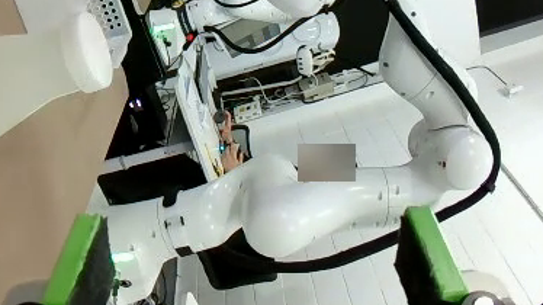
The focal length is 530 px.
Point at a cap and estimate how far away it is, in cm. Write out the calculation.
Location: (83, 42)
Edges: (77, 15), (94, 91)
Size in the image = √((94 - 77)² + (91 - 15)²) = 78 px
Real size ≈ 4.9 cm
Distance from the camera = focal length × real size / size in the image = 530 × 4.9 / 78 = 33.3 cm
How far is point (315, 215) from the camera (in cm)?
79.6
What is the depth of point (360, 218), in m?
0.842
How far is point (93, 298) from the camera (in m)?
0.121
